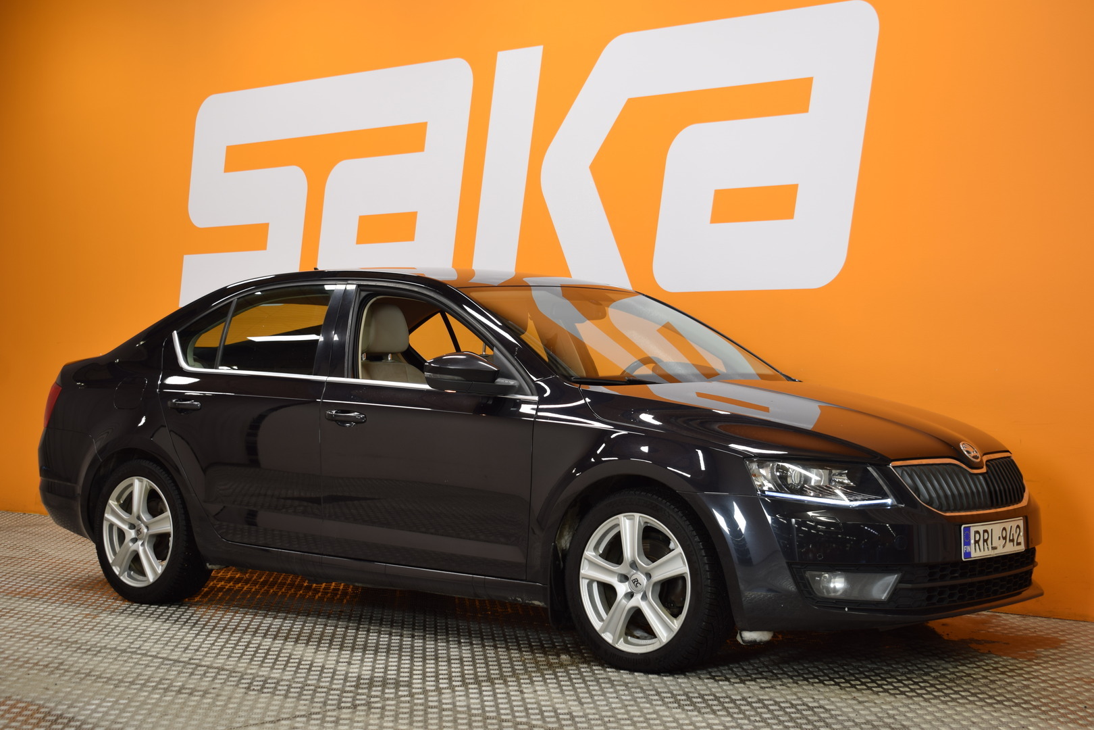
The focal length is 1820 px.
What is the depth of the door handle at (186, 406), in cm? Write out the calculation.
Opposite edges: (168, 404), (201, 406)
True span ≈ 14.1 cm
Span in the image = √((201 − 168)² + (406 − 404)²) = 33 px
Distance = focal length × true span / span in the image = 1820 × 14.1 / 33 = 777.6 cm
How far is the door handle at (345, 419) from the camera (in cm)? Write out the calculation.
Opposite edges: (325, 416), (366, 420)
True span ≈ 15.9 cm
Span in the image = √((366 − 325)² + (420 − 416)²) = 41 px
Distance = focal length × true span / span in the image = 1820 × 15.9 / 41 = 705.8 cm
